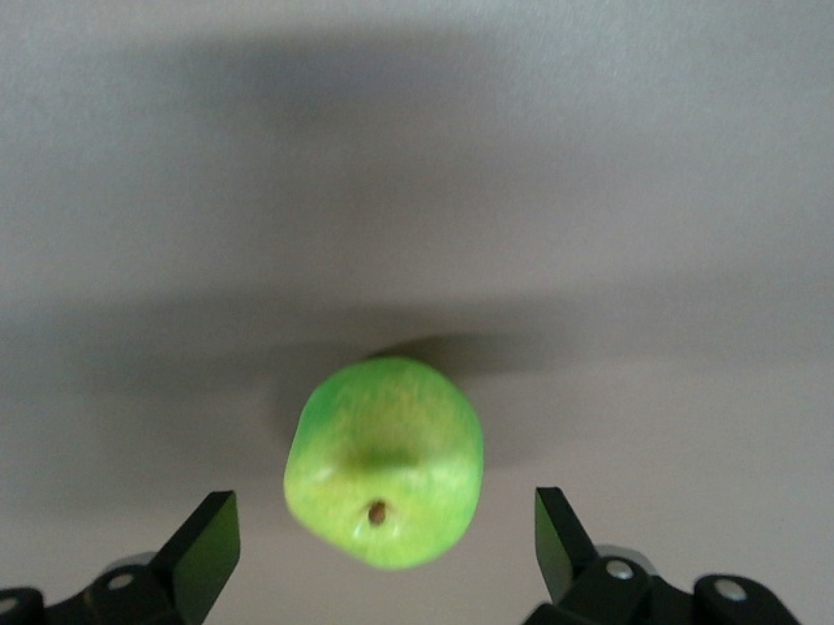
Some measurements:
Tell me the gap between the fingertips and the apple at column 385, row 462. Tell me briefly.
I'd put it at 17 mm.
